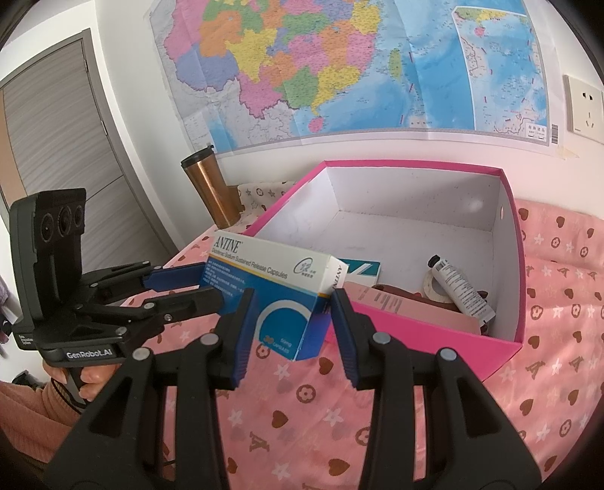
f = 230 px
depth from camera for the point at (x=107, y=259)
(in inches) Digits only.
42.3
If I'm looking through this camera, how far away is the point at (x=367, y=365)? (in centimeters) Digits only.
6.8
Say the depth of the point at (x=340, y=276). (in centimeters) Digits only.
12.5
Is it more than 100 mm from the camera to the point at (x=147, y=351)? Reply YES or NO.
NO
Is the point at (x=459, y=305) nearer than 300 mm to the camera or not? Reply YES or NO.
YES
